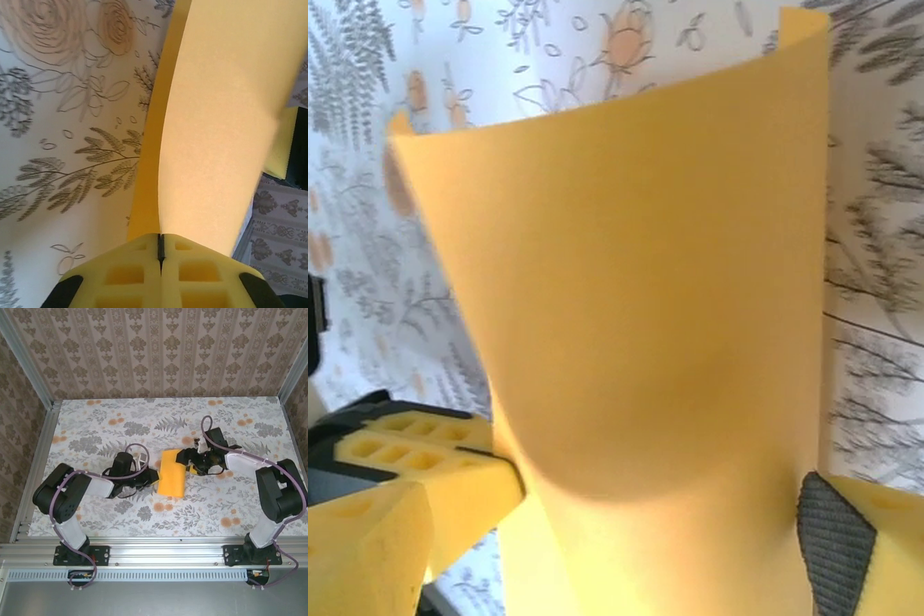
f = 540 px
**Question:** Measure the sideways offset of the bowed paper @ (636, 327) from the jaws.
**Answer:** 0.1 in to the right

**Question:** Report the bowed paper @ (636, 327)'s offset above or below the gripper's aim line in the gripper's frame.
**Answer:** 1.3 in up

